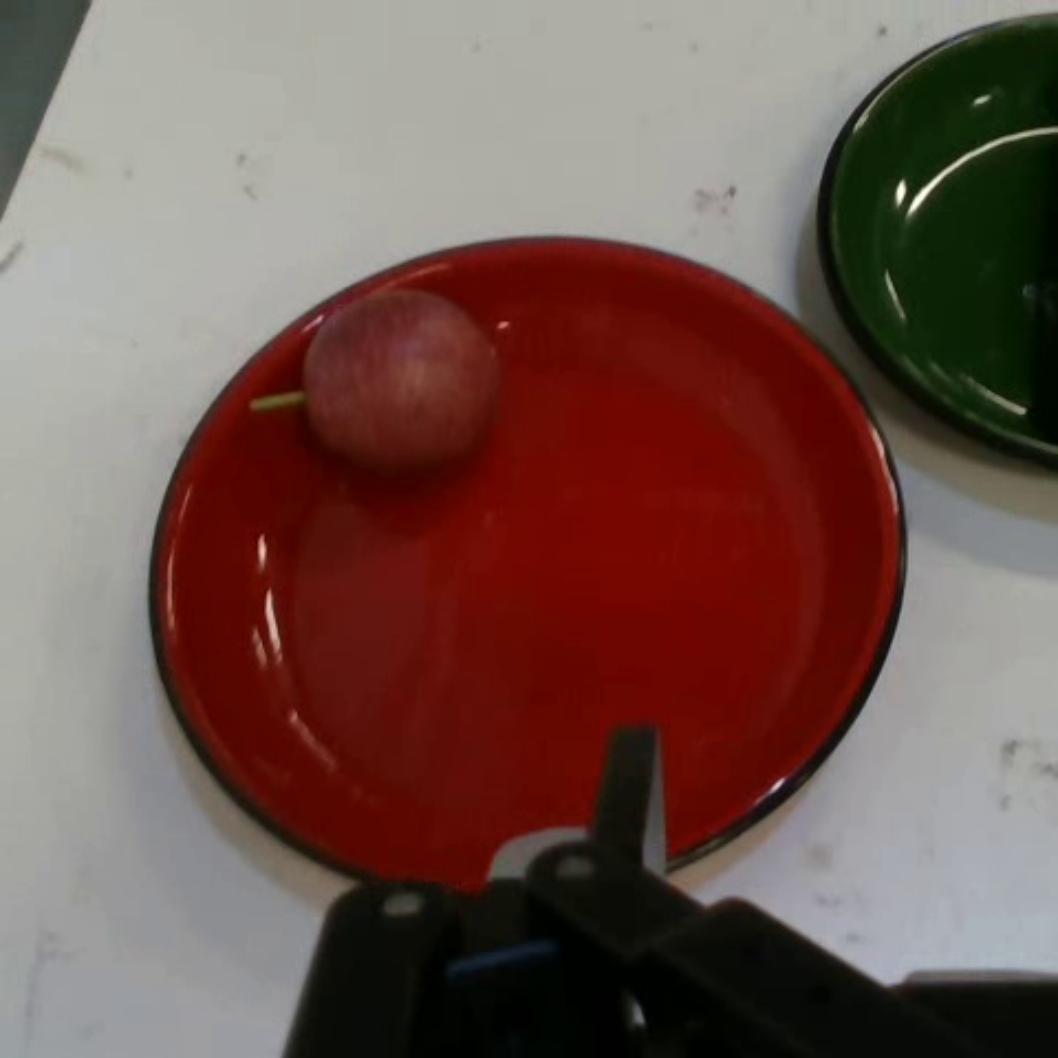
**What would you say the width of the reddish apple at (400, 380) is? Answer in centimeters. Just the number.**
6.6

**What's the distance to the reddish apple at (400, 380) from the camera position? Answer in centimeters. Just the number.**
45.0

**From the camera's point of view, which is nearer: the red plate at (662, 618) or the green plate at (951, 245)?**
red plate

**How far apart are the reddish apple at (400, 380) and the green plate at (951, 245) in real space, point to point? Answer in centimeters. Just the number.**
22.9

